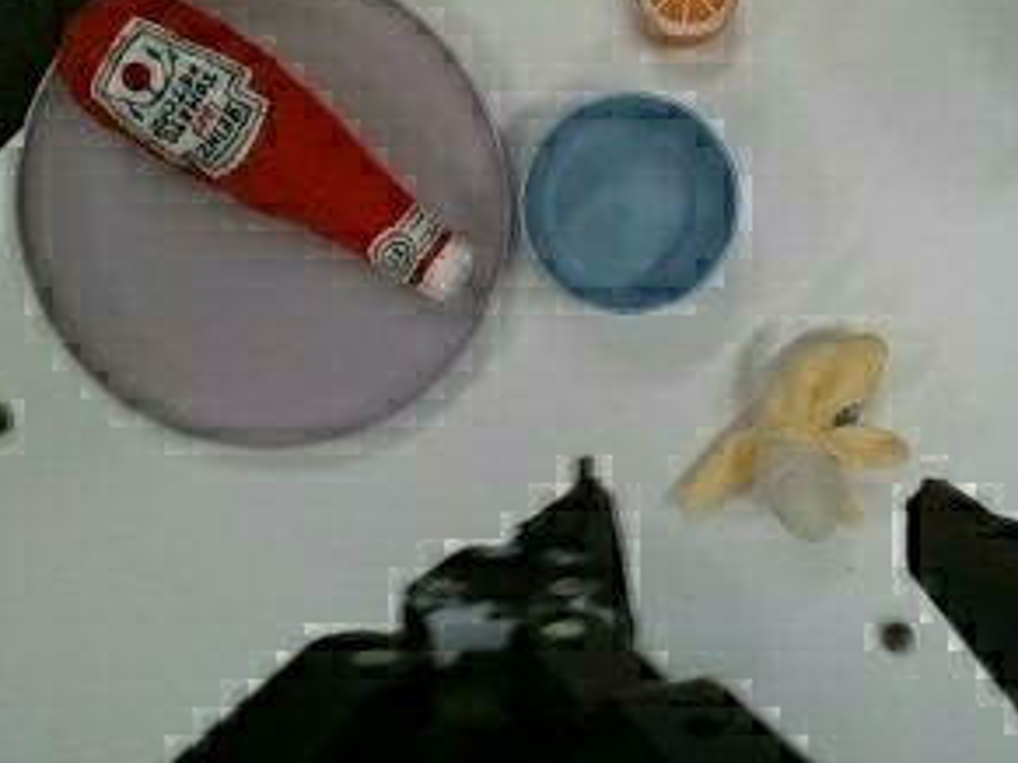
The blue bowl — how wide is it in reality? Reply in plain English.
Around 10.5 centimetres across.
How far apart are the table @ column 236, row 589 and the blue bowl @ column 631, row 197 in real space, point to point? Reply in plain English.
Estimated: 29.0 centimetres.
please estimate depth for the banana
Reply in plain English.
I'd estimate 55.1 centimetres.
